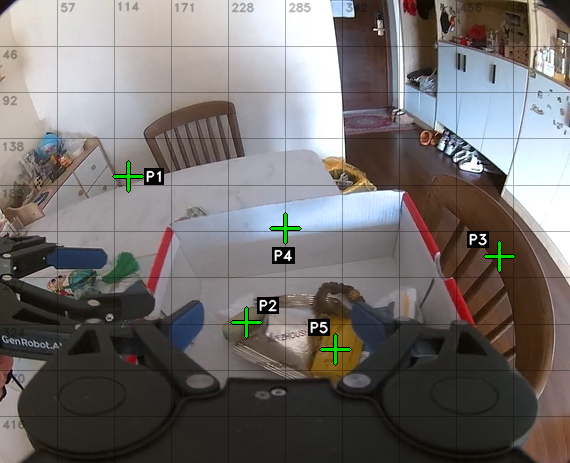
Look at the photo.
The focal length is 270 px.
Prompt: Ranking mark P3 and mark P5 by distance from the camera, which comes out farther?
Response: mark P3

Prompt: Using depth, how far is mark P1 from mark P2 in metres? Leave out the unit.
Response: 1.409

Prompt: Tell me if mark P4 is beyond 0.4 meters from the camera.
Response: nope

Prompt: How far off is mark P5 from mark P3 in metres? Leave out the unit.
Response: 0.324

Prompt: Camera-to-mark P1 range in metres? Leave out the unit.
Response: 1.307

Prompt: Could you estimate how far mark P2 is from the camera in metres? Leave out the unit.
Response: 0.266

